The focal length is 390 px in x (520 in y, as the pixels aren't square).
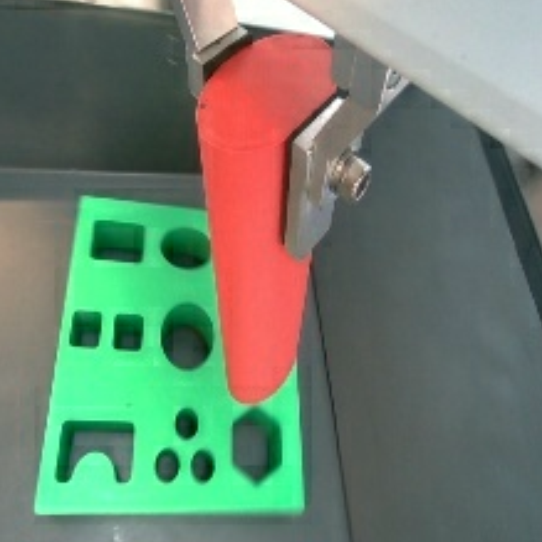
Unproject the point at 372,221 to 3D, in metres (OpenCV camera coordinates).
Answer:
(0.118, -0.044, 0.460)

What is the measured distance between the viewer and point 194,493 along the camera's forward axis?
33.3cm

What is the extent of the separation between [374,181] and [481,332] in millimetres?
172

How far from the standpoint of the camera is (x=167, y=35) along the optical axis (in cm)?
38.9

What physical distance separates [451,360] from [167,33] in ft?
1.230

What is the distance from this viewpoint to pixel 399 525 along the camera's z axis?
37.7 centimetres

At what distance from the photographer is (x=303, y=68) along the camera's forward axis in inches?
5.16

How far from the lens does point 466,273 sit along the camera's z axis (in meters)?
0.392

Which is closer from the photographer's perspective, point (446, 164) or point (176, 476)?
point (176, 476)

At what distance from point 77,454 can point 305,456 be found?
0.231 meters

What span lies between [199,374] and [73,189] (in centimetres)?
23.7

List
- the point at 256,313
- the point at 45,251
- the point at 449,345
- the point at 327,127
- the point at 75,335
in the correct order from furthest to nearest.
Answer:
the point at 45,251, the point at 449,345, the point at 75,335, the point at 256,313, the point at 327,127

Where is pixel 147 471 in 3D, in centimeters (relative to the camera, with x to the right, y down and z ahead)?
(-10.7, 13.1, 32.8)

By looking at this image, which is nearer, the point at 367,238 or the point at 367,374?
the point at 367,374

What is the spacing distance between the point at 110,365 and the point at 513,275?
37.8 centimetres

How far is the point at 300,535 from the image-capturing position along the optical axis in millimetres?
393

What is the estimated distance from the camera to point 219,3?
12.9cm

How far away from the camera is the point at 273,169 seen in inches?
4.81

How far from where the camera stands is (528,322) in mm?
356

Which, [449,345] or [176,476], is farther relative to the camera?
[449,345]

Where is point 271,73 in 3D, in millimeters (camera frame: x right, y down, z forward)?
(0, -51, 131)

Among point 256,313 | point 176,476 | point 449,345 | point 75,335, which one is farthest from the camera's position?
point 449,345

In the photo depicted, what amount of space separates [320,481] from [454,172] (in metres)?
0.285
